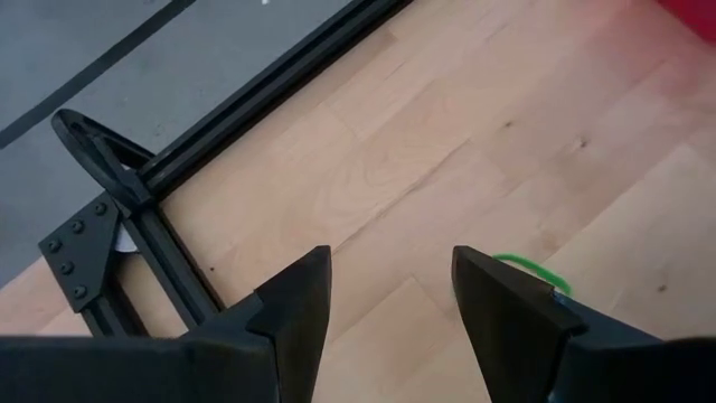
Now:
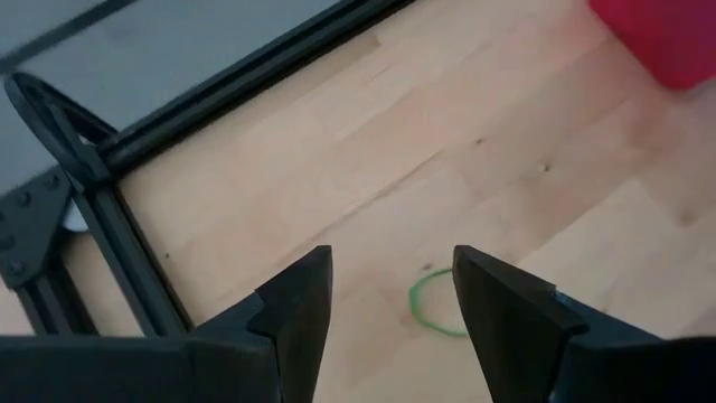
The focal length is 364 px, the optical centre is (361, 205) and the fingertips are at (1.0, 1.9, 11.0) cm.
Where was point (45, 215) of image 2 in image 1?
[98, 240]
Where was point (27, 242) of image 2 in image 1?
[85, 266]
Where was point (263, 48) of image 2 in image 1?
[282, 58]
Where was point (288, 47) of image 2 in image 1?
[305, 53]
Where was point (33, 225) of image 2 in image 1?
[88, 250]
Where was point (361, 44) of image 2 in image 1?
[377, 41]
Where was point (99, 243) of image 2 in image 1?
[149, 262]
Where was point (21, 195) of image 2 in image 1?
[75, 223]
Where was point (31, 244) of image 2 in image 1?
[90, 268]
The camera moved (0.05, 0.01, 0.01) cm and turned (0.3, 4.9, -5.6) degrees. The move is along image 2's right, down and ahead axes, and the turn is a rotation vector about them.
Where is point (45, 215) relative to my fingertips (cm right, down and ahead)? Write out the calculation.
Match in image 1: (98, 240)
Lens distortion: small
Without the rotation = (98, 240) rotated by (-0.3, -4.9, 5.6) degrees = (45, 215)
Parallax in x = 45 − 45 = 0 px, too small to triangulate
Depth by eye ≈ 23.1 cm
Right of the camera ≈ -20.4 cm
Down from the camera ≈ 0.6 cm
Offset = (right, down, depth) − fingertips = (-20.4, 0.6, 23.1) − (1.0, 1.9, 11.0) = (-21.4, -1.3, 12.1) cm
If I closed now, would that point be between the fingertips? no
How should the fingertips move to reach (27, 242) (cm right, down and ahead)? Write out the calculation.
Match in image 1: (85, 266)
Lens distortion: small
Without the rotation = (85, 266) rotated by (-0.3, -4.9, 5.6) degrees = (27, 242)
Parallax in x = 27 − 27 = 0 px, too small to triangulate
Depth by eye ≈ 22.8 cm
Right of the camera ≈ -21.2 cm
Down from the camera ≈ 2.3 cm
Offset = (right, down, depth) − fingertips = (-21.2, 2.3, 22.8) − (1.0, 1.9, 11.0) = (-22.2, 0.4, 11.8) cm
If I closed now, would that point be between the fingertips? no
